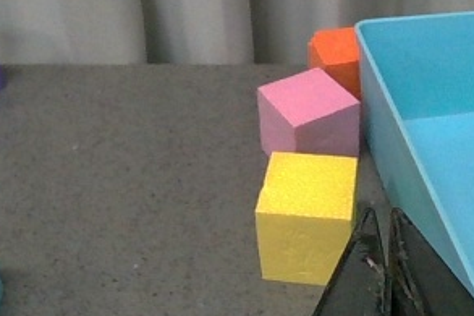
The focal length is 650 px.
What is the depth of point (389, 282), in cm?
8.2
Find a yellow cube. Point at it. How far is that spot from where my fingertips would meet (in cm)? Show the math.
Where the fingertips would meet: pixel (363, 226), depth ≈ 10.0 cm
Yellow cube: pixel (306, 201), depth ≈ 38.3 cm
Ahead = object depth - fingertip depth = 38.3 - 10.0 = 28.3 cm
Right of the fingertips ≈ -1.2 cm
Down from the fingertips ≈ 4.9 cm
Straight-line distance = √(ahead² + right² + down²) = √(28.3² + (-1.2)² + 4.9²) = 28.7 cm
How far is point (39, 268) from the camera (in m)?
0.427
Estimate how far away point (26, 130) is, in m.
0.559
